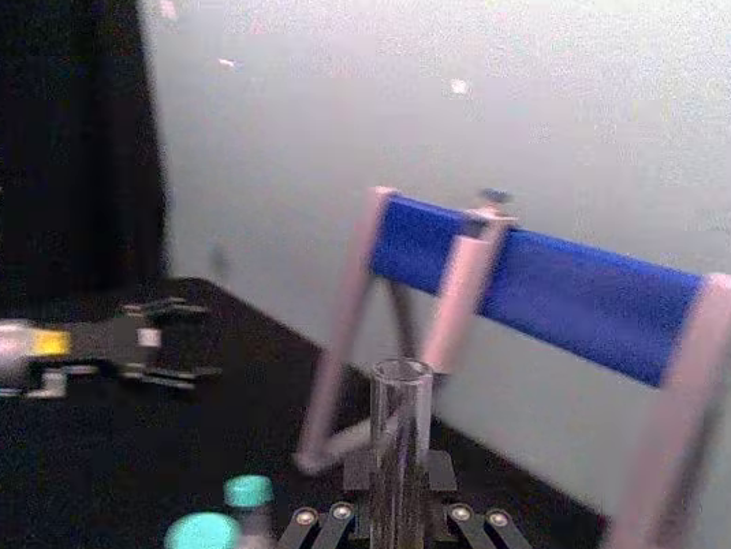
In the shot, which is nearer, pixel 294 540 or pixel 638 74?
pixel 294 540

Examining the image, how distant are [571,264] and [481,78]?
0.758 ft

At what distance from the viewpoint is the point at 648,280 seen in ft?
1.03

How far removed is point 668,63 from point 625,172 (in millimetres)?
81

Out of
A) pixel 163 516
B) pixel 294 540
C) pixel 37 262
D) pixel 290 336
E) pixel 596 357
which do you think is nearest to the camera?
pixel 294 540

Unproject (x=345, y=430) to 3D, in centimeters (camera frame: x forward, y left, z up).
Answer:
(58.8, 2.3, -17.3)

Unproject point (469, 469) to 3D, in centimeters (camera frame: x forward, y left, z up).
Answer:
(53.7, -10.6, -19.8)

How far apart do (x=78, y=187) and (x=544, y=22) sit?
86.5 cm

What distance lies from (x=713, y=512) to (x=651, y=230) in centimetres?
23.2

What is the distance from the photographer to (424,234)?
1.439ft

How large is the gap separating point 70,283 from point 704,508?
3.425ft

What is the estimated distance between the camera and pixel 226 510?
0.47 meters

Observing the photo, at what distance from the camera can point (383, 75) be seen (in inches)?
23.15

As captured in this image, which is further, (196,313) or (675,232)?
(196,313)

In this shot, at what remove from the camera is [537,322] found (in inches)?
14.28

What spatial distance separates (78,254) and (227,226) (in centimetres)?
33.4

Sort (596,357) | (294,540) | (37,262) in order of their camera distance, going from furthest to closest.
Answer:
1. (37,262)
2. (596,357)
3. (294,540)

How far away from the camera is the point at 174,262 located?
1.10m

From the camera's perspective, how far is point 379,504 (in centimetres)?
13.9

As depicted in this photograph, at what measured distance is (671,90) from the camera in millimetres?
387

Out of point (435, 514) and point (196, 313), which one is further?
point (196, 313)

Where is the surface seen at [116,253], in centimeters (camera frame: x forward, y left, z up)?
(105.5, 48.5, 4.1)

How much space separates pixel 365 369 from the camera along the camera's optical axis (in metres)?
0.71
